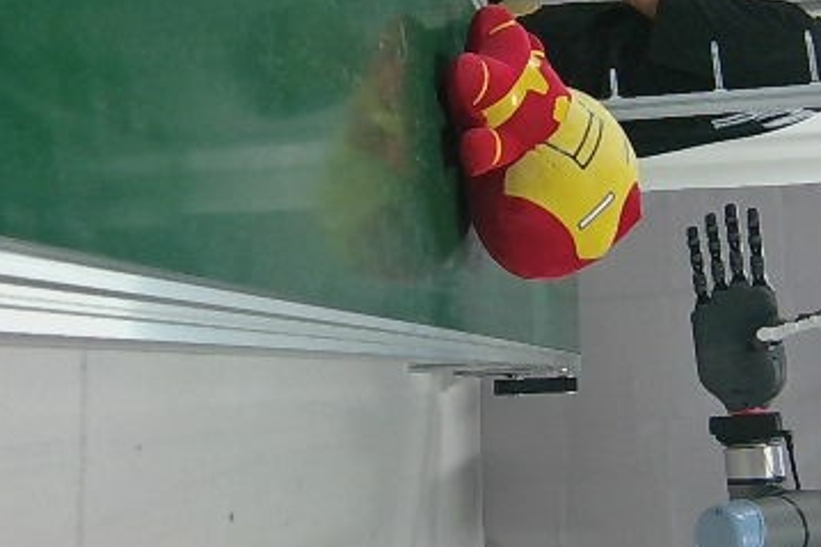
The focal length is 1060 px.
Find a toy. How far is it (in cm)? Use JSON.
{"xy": [547, 159], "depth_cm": 70.6}
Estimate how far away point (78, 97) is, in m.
0.259
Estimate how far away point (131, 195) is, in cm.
28.3
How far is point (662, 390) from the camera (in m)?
1.667
